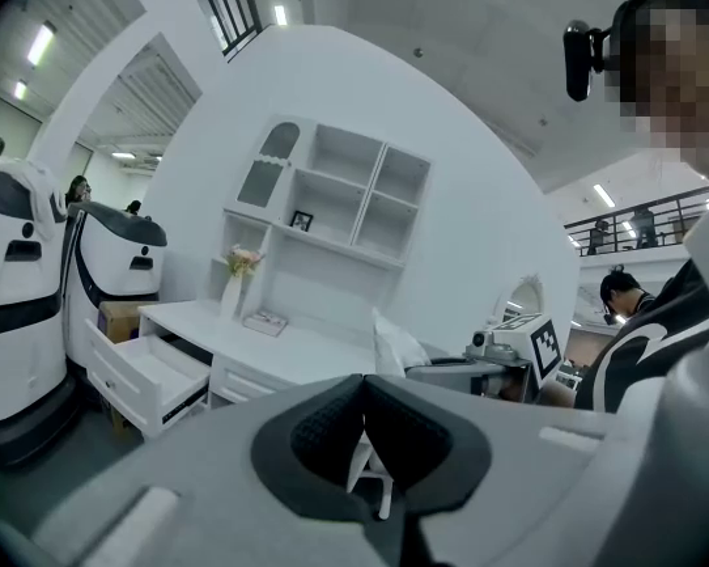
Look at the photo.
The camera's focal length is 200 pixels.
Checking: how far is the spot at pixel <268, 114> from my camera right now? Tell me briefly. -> Relative to the camera, the spot at pixel <268, 114> sits at a depth of 121.5 centimeters.
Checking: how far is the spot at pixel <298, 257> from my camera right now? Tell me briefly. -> Relative to the camera, the spot at pixel <298, 257> sits at a depth of 121.6 centimeters.
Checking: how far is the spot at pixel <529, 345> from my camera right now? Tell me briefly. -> Relative to the camera, the spot at pixel <529, 345> sits at a depth of 15.2 centimeters.
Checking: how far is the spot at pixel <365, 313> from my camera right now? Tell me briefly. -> Relative to the camera, the spot at pixel <365, 313> sits at a depth of 122.5 centimeters.
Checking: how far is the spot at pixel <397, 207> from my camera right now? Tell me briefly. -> Relative to the camera, the spot at pixel <397, 207> sits at a depth of 105.7 centimeters.
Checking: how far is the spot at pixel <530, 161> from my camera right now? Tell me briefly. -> Relative to the camera, the spot at pixel <530, 161> sits at a depth of 231.9 centimeters.
